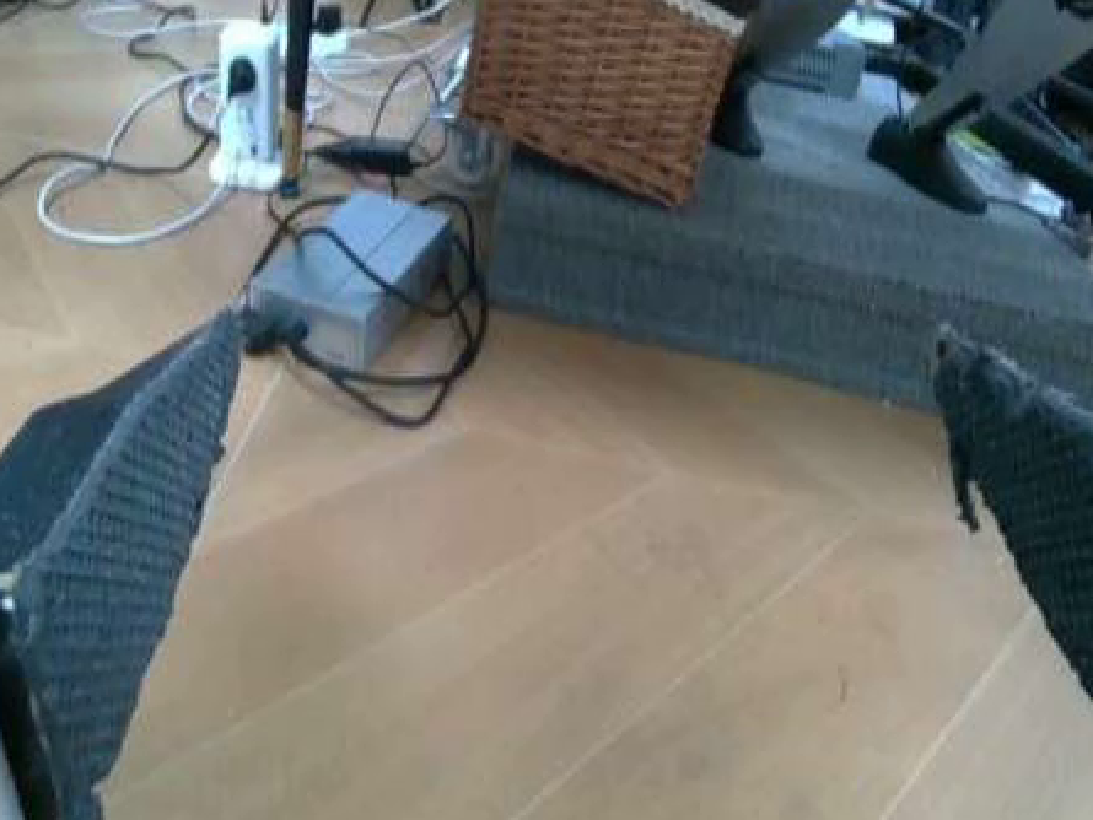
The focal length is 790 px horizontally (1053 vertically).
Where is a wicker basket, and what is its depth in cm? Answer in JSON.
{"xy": [598, 65], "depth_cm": 90.1}
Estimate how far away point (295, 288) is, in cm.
81.9
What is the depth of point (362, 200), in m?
0.992
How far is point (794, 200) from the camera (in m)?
1.037
